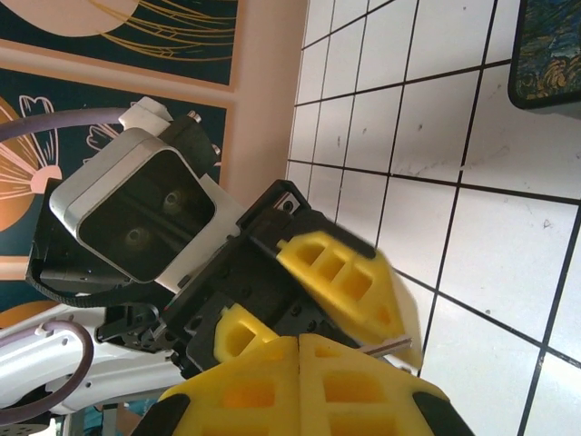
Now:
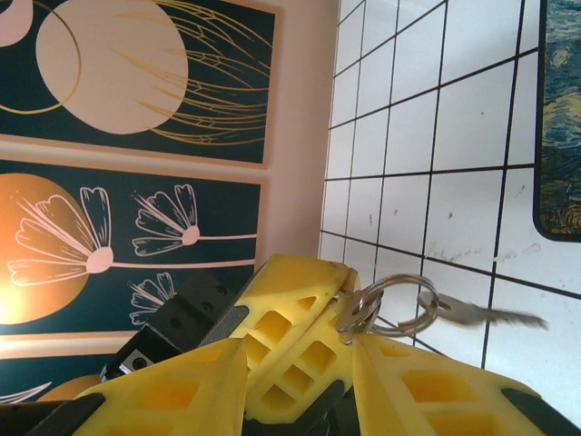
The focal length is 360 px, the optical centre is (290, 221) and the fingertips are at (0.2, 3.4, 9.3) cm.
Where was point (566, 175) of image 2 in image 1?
[551, 28]
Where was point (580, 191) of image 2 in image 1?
[565, 44]
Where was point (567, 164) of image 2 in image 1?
[555, 15]
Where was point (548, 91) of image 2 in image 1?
out of view
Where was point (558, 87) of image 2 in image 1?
out of view
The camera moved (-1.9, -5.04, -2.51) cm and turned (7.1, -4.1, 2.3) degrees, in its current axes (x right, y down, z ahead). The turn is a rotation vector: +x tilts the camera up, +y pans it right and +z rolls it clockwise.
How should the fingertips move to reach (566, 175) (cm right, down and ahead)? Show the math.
Match in image 1: (551, 28)
Lens distortion: small
Corrected for the turn = (551, 28) rotated by (-7.1, 4.1, -2.3) degrees = (568, 63)
Parallax in y = 63 - 175 = -112 px
Pixels from centre = 63 - 221 = -158 px
Depth = (focal length × move down - pixels from centre × move ahead) / parallax = (360 × (-5.04) - (-158) × (-2.51)) / (-112) = (-1814.4 - 396.58) / (-112) = -2210.98 / (-112) = 19.7 cm
Right of the camera ≈ 15.3 cm
Down from the camera ≈ -2.6 cm
From the fingertips = (right, down, depth) - fingertips = (15.3, -2.6, 19.7) - (0.2, 3.4, 9.3) = (15.1, -6.0, 10.4) cm
Is that point where the fingertips would close? no
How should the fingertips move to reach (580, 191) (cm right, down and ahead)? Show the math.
Match in image 1: (565, 44)
Lens distortion: small
Corrected for the turn = (565, 44) rotated by (-7.1, 4.1, -2.3) degrees = (585, 77)
Parallax in y = 77 - 191 = -114 px
Pixels from centre = 77 - 221 = -144 px
Depth = (focal length × move down - pixels from centre × move ahead) / parallax = (360 × (-5.04) - (-144) × (-2.51)) / (-114) = (-1814.4 - 361.44) / (-114) = -2175.84 / (-114) = 19.1 cm
Right of the camera ≈ 15.6 cm
Down from the camera ≈ -1.6 cm
From the fingertips = (right, down, depth) - fingertips = (15.6, -1.6, 19.1) - (0.2, 3.4, 9.3) = (15.4, -5.0, 9.8) cm
Is that point where the fingertips would close? no
